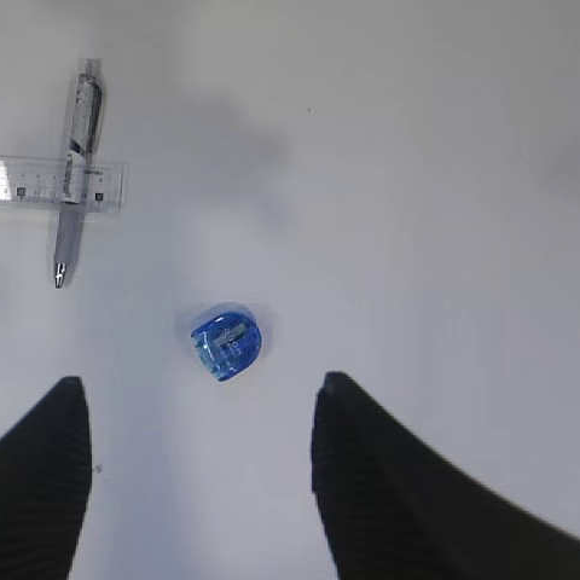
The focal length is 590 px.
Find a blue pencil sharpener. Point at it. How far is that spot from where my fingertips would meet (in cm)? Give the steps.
Where the fingertips would meet: pixel (197, 391), depth ~ 12.1 cm
Blue pencil sharpener: pixel (228, 341), depth ~ 36.3 cm
Ahead = object depth - fingertip depth = 36.3 - 12.1 = 24.2 cm
Right of the fingertips ~ 1.7 cm
Down from the fingertips ~ 2.0 cm
Distance = sqrt(ahead**2 + right**2 + down**2) = sqrt(24.2**2 + 1.7**2 + 2.0**2) = 24.3 cm
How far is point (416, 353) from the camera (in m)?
0.371
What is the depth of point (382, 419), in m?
0.097
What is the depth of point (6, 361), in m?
0.385
